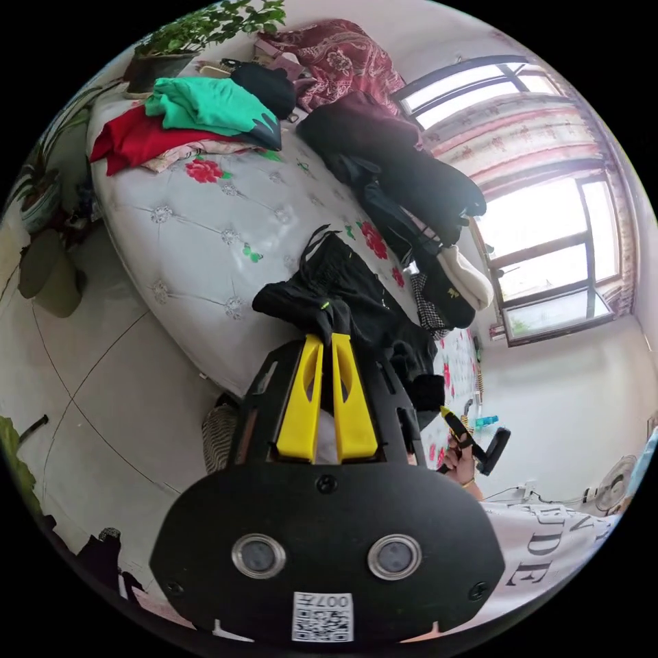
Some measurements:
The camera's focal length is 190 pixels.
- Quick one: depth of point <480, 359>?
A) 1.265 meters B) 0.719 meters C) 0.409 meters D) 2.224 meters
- D)
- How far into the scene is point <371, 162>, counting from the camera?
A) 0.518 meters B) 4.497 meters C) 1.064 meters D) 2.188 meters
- A)
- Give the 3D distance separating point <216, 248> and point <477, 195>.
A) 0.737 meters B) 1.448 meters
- A)
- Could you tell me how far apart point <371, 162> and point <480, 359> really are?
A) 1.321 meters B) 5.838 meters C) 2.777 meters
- C)
